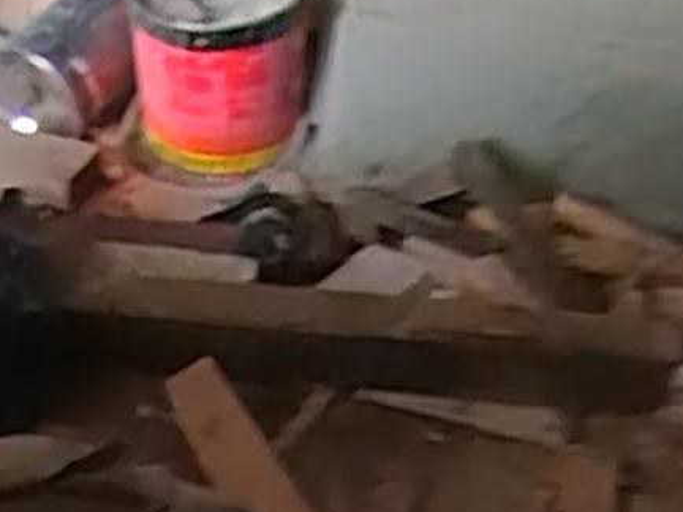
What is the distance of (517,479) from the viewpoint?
2.720 feet

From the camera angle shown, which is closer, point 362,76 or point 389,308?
point 389,308

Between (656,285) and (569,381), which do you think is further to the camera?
(656,285)

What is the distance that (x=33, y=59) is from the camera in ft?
3.546

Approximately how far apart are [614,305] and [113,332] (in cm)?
36.8

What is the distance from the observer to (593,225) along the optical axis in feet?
3.347

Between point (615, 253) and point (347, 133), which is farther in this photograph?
point (347, 133)

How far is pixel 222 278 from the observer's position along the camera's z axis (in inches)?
35.11

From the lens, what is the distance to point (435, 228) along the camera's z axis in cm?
102.4

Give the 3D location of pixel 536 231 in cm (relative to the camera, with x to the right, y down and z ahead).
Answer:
(15.7, -2.0, 103.0)

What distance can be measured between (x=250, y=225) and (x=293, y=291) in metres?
0.114

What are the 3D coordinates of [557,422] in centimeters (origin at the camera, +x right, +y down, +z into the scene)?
(15.0, 11.7, 89.5)

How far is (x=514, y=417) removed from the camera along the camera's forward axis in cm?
89.6

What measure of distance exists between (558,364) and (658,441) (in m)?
0.083

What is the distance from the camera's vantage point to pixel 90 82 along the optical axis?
106.4 cm

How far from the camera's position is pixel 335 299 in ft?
2.868

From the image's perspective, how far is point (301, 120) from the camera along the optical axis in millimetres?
1127

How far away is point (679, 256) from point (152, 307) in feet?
1.357

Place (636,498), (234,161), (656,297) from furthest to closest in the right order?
1. (234,161)
2. (656,297)
3. (636,498)

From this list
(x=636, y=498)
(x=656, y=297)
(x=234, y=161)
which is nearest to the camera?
(x=636, y=498)

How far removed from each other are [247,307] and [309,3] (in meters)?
0.314

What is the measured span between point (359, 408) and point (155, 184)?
0.306 meters

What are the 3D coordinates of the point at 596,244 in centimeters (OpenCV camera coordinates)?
(19.9, -1.0, 100.4)
